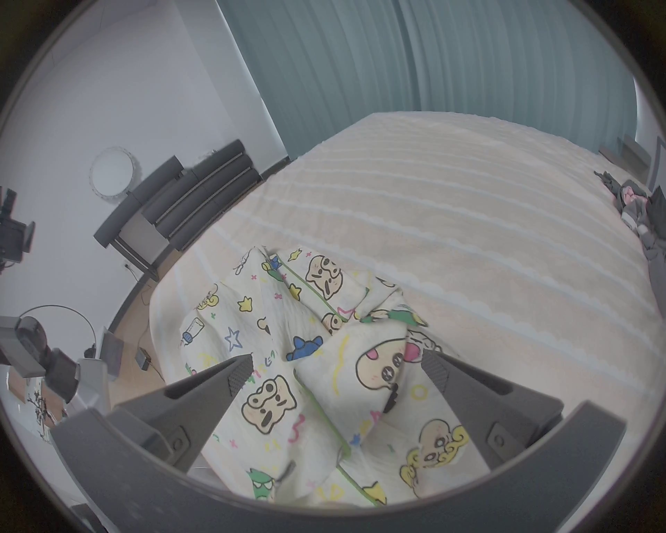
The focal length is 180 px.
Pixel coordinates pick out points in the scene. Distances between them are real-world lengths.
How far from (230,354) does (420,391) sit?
0.590 ft

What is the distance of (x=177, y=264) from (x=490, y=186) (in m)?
0.76

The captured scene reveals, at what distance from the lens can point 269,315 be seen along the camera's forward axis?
0.573ft

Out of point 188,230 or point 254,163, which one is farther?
point 254,163

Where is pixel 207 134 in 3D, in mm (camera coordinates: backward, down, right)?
(-1306, -1318, -1252)

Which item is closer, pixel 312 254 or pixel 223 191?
pixel 312 254

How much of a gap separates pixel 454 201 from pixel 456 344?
0.757 feet

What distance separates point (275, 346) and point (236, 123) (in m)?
2.25

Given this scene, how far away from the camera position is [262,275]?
216 millimetres

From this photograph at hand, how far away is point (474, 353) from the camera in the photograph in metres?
0.13

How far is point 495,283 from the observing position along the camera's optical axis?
160mm

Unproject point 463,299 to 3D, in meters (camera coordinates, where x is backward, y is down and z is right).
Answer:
(-0.164, 0.035, 0.140)

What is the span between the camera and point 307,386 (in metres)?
0.13

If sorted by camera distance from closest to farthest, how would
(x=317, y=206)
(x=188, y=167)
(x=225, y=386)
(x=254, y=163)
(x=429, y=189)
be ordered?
(x=225, y=386) → (x=429, y=189) → (x=317, y=206) → (x=188, y=167) → (x=254, y=163)

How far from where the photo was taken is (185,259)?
1.310 feet

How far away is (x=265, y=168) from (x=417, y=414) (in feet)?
7.96

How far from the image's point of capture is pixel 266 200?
451 millimetres

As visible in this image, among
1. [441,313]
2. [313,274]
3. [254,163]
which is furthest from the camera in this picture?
[254,163]

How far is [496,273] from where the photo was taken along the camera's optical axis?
16.6 cm

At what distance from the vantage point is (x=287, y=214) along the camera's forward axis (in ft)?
1.20

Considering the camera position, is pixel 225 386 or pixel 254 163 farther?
pixel 254 163

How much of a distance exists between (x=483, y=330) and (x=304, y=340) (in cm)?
17.6

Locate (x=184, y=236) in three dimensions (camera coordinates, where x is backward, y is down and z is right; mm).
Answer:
(-1387, -288, -1405)
